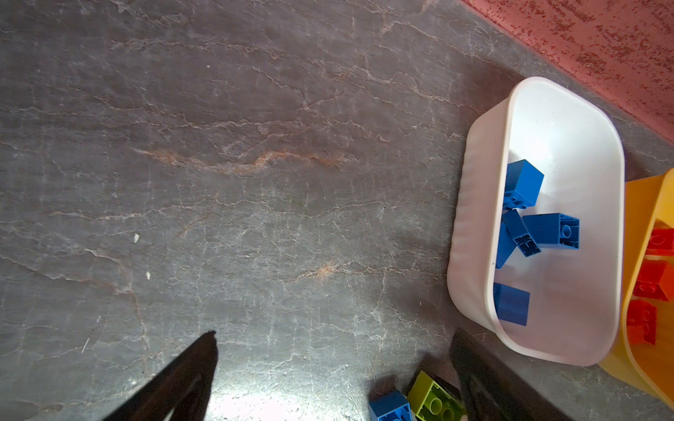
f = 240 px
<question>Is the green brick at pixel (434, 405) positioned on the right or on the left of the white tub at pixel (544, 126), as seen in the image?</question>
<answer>left</answer>
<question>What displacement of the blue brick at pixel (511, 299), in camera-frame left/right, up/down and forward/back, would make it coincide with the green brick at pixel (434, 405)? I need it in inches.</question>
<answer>left by 3.3 inches, down by 3.5 inches, back by 0.5 inches</answer>
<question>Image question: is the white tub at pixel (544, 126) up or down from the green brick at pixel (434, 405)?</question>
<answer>up</answer>
